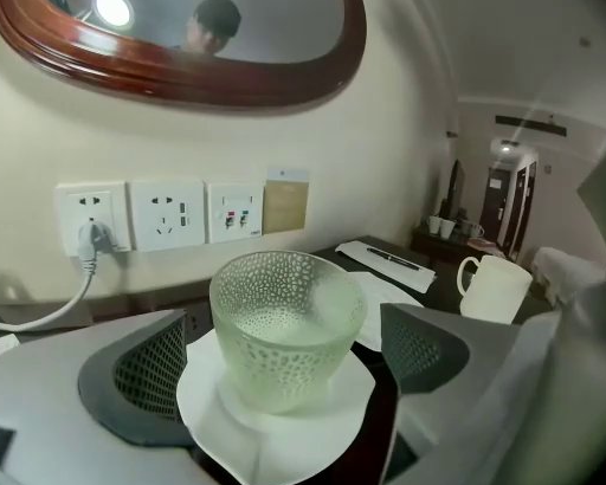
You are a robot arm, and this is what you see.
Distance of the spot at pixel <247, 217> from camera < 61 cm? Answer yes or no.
yes
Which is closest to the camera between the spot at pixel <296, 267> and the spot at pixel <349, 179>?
the spot at pixel <296, 267>
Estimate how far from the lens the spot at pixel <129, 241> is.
around 16.1 cm
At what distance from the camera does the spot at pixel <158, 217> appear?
around 17.7 cm
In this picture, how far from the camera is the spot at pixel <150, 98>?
around 11.8 cm
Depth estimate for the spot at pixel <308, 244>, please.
around 39.5 cm
